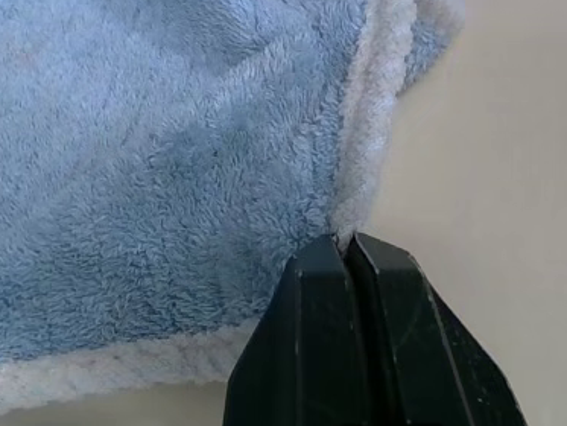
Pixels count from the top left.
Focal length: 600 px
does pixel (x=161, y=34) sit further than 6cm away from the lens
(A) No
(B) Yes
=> (B)
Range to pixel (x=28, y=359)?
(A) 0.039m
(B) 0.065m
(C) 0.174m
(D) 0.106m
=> (D)
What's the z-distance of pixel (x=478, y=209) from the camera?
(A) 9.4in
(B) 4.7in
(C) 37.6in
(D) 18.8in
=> (B)
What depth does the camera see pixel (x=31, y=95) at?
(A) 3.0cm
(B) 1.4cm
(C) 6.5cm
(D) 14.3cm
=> (D)
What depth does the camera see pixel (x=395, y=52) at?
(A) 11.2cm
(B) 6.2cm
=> (A)
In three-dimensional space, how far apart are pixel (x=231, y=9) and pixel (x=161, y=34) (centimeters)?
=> 2.1cm
